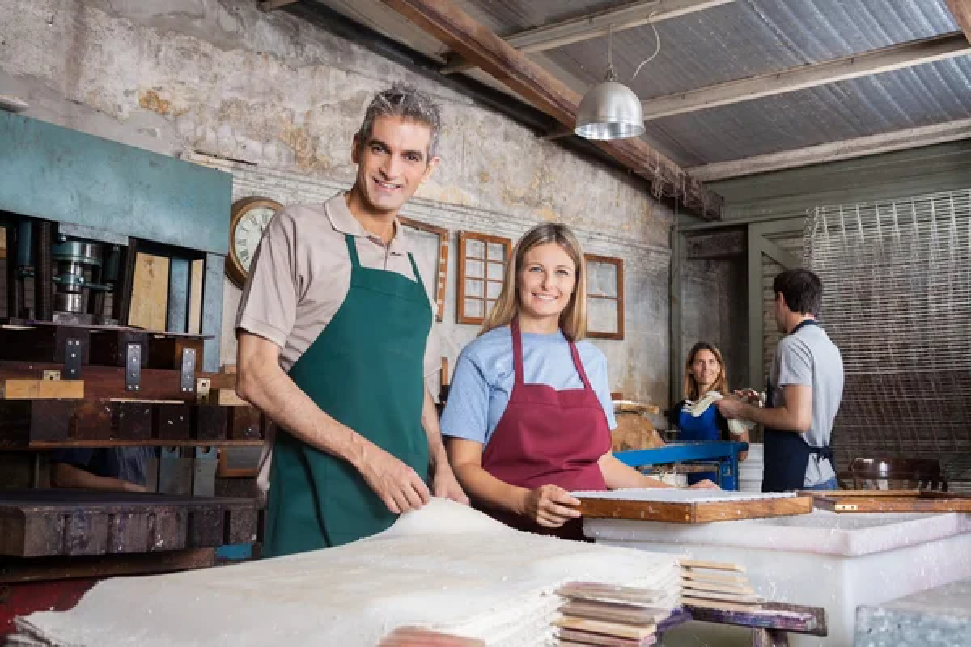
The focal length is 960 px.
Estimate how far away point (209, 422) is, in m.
3.09
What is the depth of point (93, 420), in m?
2.52
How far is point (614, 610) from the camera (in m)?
0.91
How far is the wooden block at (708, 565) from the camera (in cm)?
114.5
